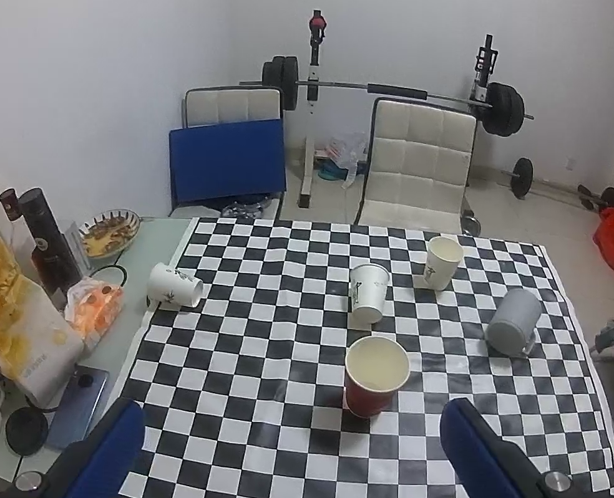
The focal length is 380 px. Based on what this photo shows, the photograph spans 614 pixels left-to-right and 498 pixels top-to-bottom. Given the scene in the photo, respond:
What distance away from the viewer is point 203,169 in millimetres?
1450

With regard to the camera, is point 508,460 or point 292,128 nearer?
point 508,460

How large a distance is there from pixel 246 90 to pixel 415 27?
4.273 ft

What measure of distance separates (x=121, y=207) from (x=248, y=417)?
822mm

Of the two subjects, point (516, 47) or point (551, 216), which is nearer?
point (516, 47)

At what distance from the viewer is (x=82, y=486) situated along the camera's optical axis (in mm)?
65

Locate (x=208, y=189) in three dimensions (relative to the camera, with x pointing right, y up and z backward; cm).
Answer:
(-38.6, 24.3, -148.2)

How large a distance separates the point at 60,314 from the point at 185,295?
0.231 m

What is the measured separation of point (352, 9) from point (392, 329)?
2.069 metres

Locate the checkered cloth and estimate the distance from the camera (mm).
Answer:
(288, 467), 473 mm

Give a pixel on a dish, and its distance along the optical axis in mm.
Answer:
(110, 234), 849 mm

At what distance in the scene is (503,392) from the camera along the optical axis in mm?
567

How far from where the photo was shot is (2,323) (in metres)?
0.471

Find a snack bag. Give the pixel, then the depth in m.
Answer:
[7,318], 0.478 m

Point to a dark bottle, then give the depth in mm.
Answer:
[48,243], 586 mm

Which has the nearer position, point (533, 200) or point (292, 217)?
point (292, 217)

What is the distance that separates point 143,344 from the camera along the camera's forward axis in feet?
2.051

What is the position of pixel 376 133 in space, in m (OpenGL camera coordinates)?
(0.264, 0.443, -1.398)

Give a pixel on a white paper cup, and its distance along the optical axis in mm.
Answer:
(367, 294), 658 mm

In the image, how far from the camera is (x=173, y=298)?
0.667 meters

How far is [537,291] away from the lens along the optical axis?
2.478ft

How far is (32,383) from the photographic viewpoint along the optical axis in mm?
464

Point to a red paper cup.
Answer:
(375,384)
